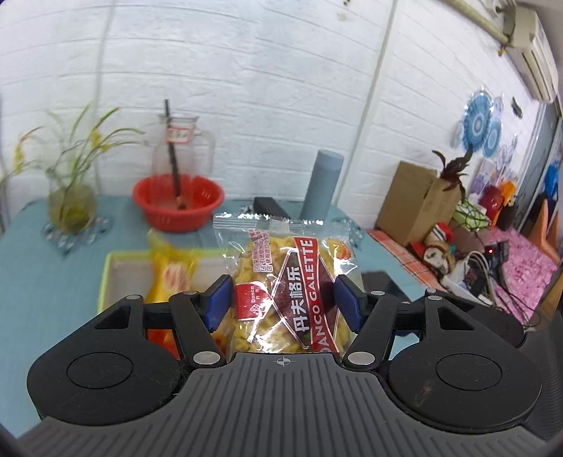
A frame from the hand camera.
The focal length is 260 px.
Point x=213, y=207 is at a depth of 47cm.
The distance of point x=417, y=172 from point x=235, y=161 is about 57cm.
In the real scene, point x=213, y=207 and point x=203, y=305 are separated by 39cm, point to point.
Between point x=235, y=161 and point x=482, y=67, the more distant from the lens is point x=482, y=67.
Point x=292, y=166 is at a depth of 68cm.
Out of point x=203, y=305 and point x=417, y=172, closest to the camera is point x=203, y=305.
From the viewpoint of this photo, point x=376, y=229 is 92cm away.
